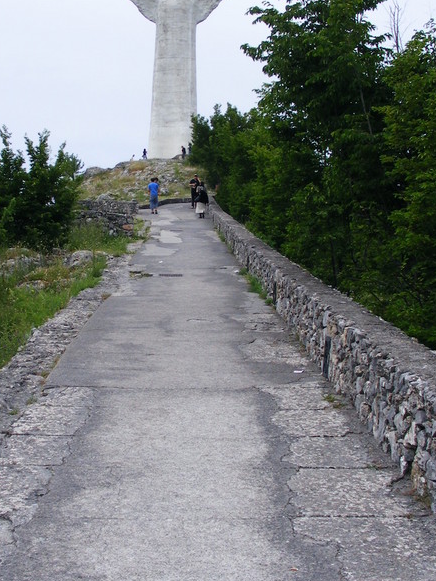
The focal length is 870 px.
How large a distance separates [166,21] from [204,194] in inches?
674

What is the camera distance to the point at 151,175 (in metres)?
42.3

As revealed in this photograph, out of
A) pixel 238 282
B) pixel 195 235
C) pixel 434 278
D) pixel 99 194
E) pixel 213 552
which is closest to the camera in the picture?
pixel 213 552

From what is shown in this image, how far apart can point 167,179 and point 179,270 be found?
24836 mm

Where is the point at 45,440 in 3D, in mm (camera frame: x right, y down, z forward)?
(-1280, 1113, 6378)

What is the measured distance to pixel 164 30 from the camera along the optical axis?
44.9 m

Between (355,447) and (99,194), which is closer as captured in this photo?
(355,447)

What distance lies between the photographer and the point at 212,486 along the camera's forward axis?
551 centimetres

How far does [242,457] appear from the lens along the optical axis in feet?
20.0

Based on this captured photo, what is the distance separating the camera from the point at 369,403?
6689 millimetres

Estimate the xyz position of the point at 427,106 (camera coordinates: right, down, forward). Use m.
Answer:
(2.29, -2.02, 9.64)

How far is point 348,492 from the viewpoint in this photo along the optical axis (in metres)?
5.43

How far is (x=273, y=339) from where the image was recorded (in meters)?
10.3

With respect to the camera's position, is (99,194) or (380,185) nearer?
(380,185)

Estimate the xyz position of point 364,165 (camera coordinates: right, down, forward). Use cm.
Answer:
(203, -174, 1217)

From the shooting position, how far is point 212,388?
8005mm

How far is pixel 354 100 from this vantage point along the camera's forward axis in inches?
499

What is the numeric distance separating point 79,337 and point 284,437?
430cm

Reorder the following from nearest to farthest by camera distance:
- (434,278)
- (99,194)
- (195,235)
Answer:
(434,278) → (195,235) → (99,194)

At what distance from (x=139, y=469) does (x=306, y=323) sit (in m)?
4.28

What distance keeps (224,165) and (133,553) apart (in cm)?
3269

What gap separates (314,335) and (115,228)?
19.4 m

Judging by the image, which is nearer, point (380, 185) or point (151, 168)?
point (380, 185)
